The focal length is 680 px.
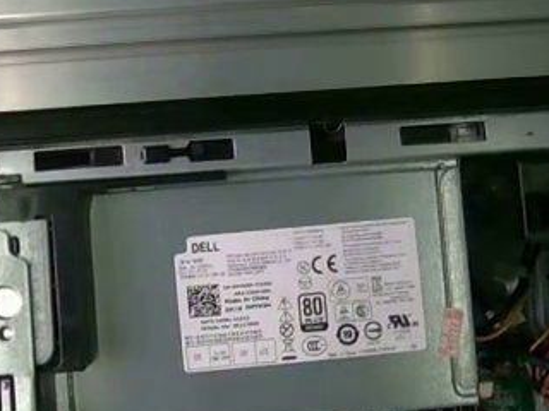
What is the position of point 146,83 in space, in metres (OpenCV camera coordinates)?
(-0.071, -0.068, 0.372)

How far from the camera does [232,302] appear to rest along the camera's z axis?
0.21 meters

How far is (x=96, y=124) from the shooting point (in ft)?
0.66

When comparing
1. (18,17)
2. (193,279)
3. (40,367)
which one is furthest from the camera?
(18,17)

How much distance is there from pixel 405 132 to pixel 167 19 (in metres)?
0.20

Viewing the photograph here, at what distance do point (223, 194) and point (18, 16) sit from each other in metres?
0.22

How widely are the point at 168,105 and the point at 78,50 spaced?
187 mm

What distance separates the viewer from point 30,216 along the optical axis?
0.19 m

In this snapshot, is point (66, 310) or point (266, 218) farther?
point (266, 218)

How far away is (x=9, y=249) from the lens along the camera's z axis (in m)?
0.19

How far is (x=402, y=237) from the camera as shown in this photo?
0.22 metres

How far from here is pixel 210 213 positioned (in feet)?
0.70

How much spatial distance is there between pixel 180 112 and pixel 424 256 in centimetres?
9.0

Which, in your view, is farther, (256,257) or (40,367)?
(256,257)

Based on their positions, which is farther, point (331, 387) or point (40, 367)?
point (331, 387)

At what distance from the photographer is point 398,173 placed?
0.736ft

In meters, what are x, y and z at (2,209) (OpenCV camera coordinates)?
(-0.081, 0.001, 0.193)

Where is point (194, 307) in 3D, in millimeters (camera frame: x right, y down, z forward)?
(-25, 32, 212)

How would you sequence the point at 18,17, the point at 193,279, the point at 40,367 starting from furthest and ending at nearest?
the point at 18,17 > the point at 193,279 > the point at 40,367

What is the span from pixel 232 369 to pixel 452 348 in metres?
0.07

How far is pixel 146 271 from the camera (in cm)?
21.0

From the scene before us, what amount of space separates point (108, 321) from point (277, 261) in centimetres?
5.6

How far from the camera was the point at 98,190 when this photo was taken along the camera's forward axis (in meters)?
0.21
